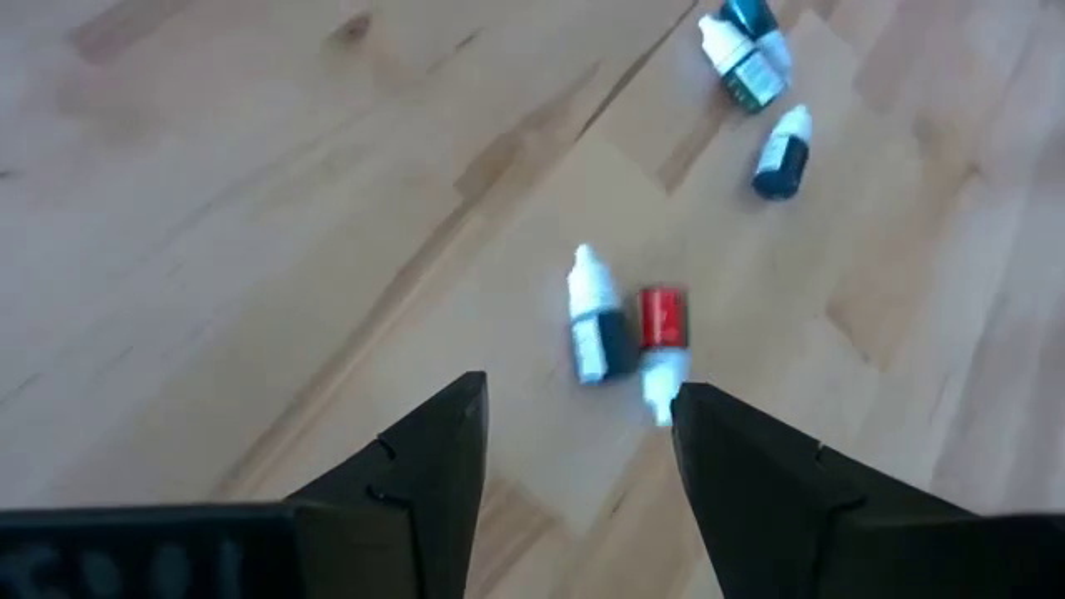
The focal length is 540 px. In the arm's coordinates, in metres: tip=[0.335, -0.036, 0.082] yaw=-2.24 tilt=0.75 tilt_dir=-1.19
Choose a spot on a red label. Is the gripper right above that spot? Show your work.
Red label: at (663, 301)
Spot straight below the gripper: (459, 427)
Gap right in the image: about 0.069 m
Gap up in the image: about 0.047 m
Image right, in the arm's axes = (cos(yaw), sin(yaw)) = (cos(-2.24), sin(-2.24)) = (-0.620, -0.784)
Image up, in the arm's axes = (-sin(yaw), cos(yaw)) = (0.784, -0.620)
Move = gap right * image right + gap up * image up = 0.069 * (-0.620, -0.784) + 0.047 * (0.784, -0.620) = (-0.006, -0.083) m
Target = tip + move = (0.335, -0.036) + (-0.006, -0.083) = (0.329, -0.119) m
Length of the move = sqrt((-0.006)^2 + (-0.083)^2) = 0.083 m
Lined up (within 0.02 m)? 0.083 >= 0.02, so no
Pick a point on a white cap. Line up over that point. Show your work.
White cap: at (593, 293)
Spot straight below the gripper: (459, 427)
Gap right in the image: about 0.042 m
Gap up in the image: about 0.048 m
Image right, in the arm's axes = (cos(yaw), sin(yaw)) = (cos(-2.24), sin(-2.24)) = (-0.620, -0.784)
Image up, in the arm's axes = (-sin(yaw), cos(yaw)) = (0.784, -0.620)
Move = gap right * image right + gap up * image up = 0.042 * (-0.620, -0.784) + 0.048 * (0.784, -0.620) = (0.012, -0.063) m
Target = tip + move = (0.335, -0.036) + (0.012, -0.063) = (0.347, -0.099) m
Length of the move = sqrt(0.012^2 + (-0.063)^2) = 0.064 m
Lined up before the move (within 0.02 m)? 0.064 >= 0.02, so no
